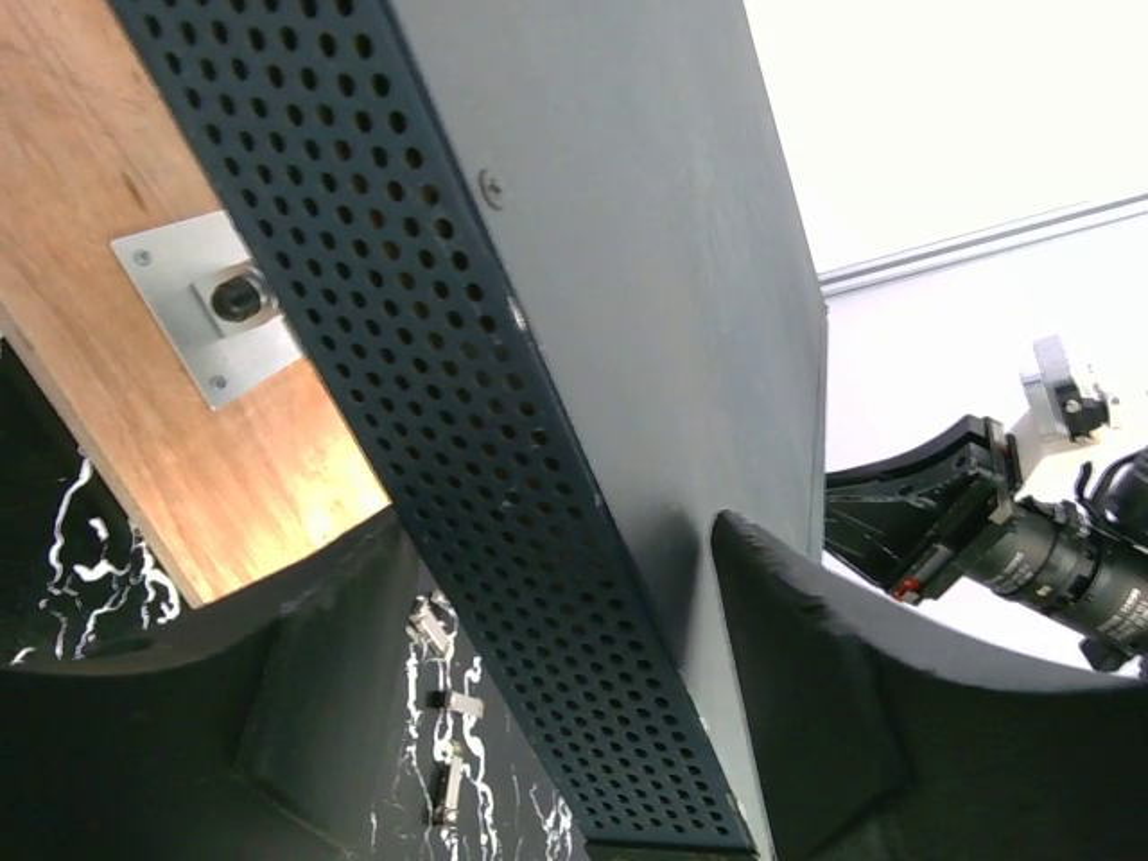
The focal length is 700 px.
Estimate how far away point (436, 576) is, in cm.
13.4
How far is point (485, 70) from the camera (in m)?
0.10
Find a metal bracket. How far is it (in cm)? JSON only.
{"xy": [176, 260], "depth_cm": 39.0}
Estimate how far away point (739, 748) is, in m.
0.15
